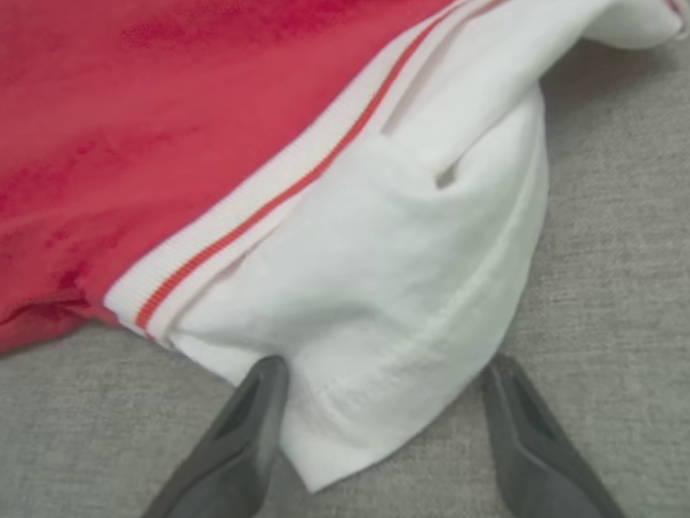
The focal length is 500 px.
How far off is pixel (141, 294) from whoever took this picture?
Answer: 111 millimeters
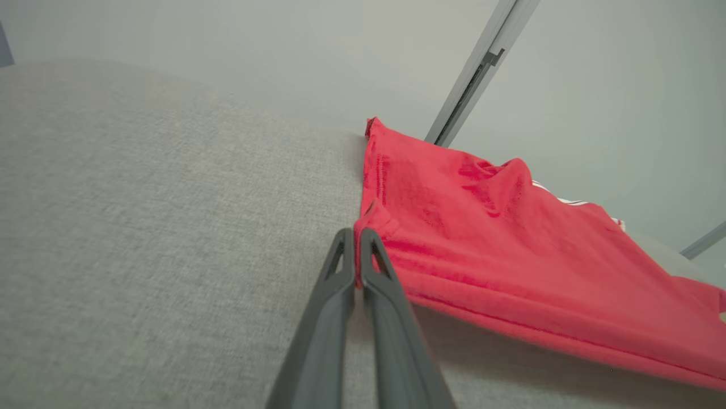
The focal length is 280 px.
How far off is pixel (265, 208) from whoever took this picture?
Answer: 179 millimeters
